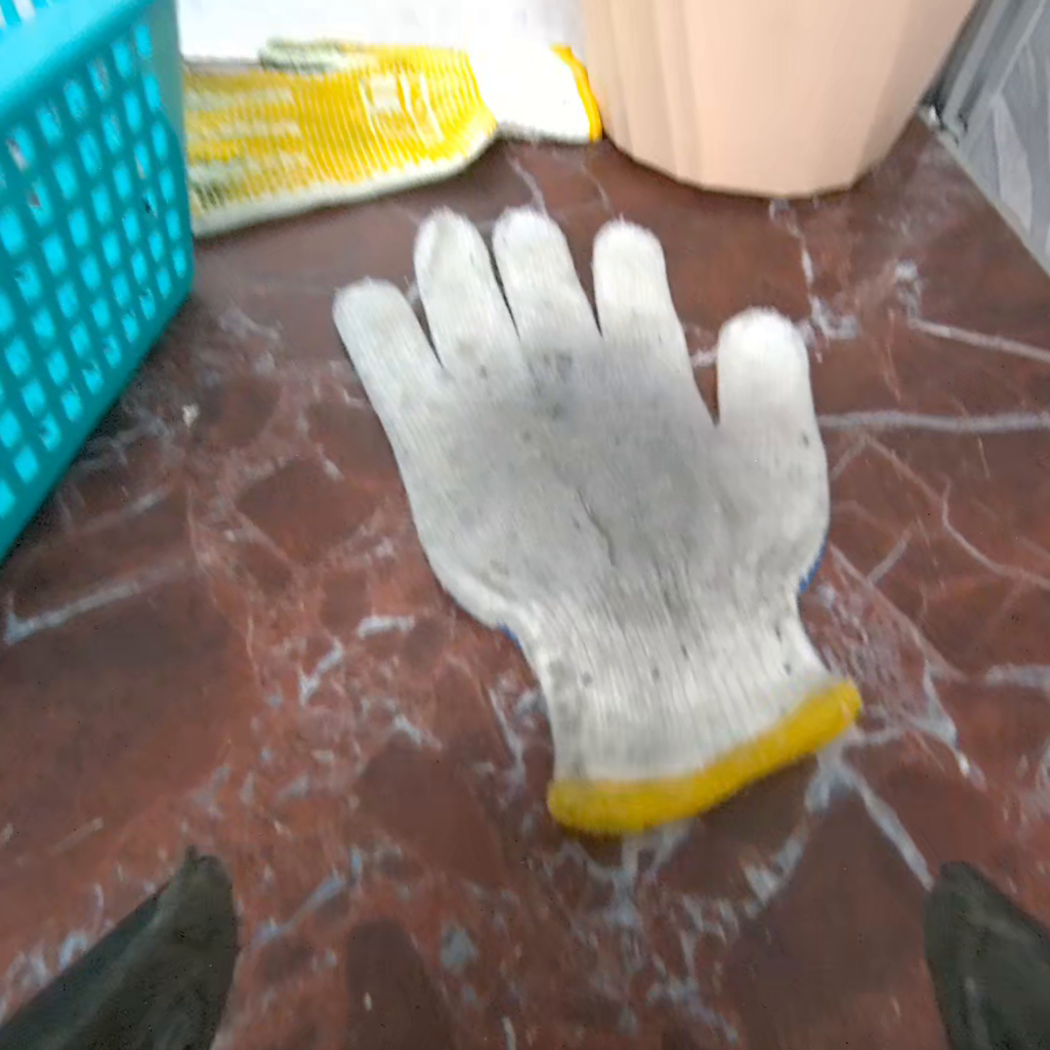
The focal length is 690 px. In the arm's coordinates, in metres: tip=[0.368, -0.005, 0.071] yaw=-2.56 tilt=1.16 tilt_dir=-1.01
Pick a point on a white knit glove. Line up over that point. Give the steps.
White knit glove: pixel (601, 517)
Going straight down, the gripper lands at: (558, 963)
Error right in the image ≈ 0.009 m
Error up in the image ≈ 0.102 m
Image right, in the arm's axes = (cos(yaw), sin(yaw)) = (cos(-2.56), sin(-2.56)) = (-0.836, -0.549)
Image up, in the arm's axes = (-sin(yaw), cos(yaw)) = (0.549, -0.836)
Move = error right * image right + error up * image up = 0.009 * (-0.836, -0.549) + 0.102 * (0.549, -0.836) = (0.048, -0.090) m
Goal = tip + move = (0.368, -0.005) + (0.048, -0.090) = (0.416, -0.095) m
Length of the move = sqrt(0.048^2 + (-0.090)^2) = 0.102 m
Lined up already (within 0.02 m)? 0.102 >= 0.02, so no
